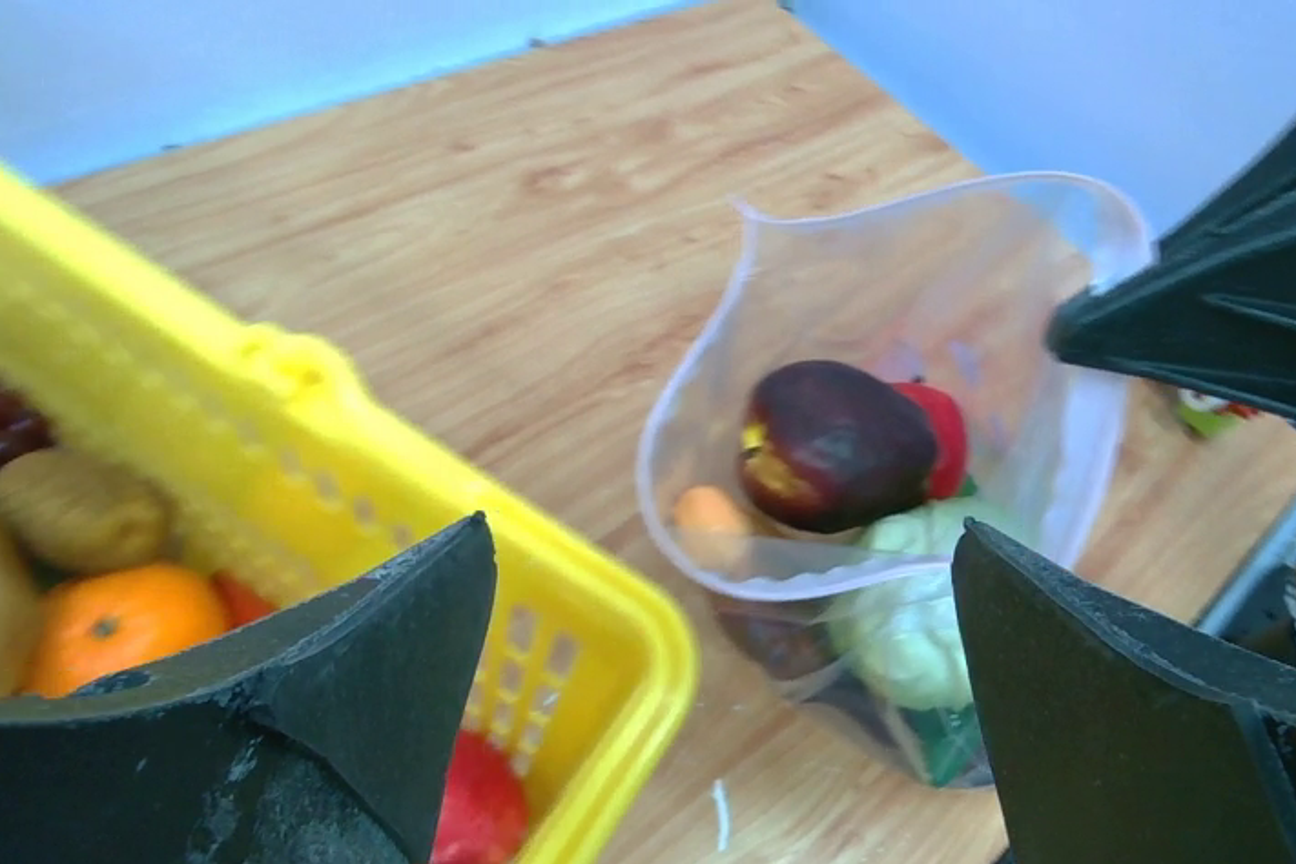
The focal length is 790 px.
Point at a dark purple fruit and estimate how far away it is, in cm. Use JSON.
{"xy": [839, 454], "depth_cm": 31.1}
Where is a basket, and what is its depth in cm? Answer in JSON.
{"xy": [226, 401], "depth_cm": 24.0}
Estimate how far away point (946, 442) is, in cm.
33.1
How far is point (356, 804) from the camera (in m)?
0.093
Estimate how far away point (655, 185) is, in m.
0.644
